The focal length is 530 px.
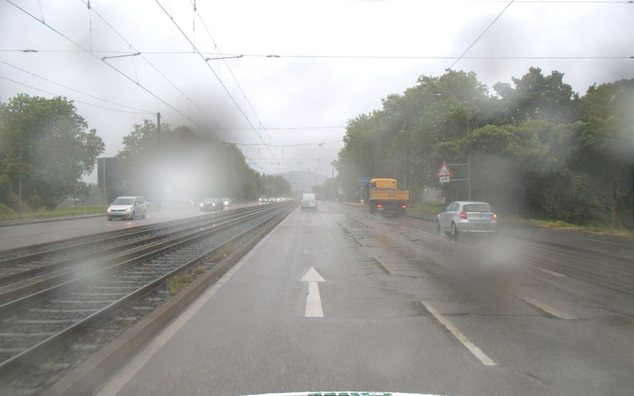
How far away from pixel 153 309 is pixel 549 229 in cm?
1953

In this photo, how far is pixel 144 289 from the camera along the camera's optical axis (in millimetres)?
8737

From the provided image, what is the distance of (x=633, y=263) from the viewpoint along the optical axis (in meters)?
12.9

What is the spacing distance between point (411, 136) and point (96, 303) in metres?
52.5

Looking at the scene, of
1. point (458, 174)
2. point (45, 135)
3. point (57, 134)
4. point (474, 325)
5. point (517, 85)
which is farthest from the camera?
point (45, 135)

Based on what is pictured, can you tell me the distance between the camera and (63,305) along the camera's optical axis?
26.7 feet

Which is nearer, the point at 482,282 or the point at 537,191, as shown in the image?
the point at 482,282

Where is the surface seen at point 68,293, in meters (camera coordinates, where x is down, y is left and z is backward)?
(1.59, 4.29, -9.03)

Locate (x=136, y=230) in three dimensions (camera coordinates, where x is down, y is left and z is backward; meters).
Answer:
(1.57, 8.61, -24.68)

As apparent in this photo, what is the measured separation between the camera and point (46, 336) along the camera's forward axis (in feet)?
20.8

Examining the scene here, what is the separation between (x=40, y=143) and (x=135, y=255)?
218 ft

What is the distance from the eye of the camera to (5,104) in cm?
7204

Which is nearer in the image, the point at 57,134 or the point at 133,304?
the point at 133,304

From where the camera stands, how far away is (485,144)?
30.1m

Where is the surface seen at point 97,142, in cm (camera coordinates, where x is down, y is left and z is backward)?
(-732, 3297, -7826)

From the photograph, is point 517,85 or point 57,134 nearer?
point 517,85

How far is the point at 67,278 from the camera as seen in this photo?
1048 centimetres

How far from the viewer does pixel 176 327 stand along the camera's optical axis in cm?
625

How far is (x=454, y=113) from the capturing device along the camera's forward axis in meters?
52.8

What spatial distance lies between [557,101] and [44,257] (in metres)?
42.9

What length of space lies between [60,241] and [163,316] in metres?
13.1

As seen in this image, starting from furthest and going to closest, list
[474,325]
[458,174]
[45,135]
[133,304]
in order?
[45,135] → [458,174] → [133,304] → [474,325]

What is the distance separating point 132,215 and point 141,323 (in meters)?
33.8
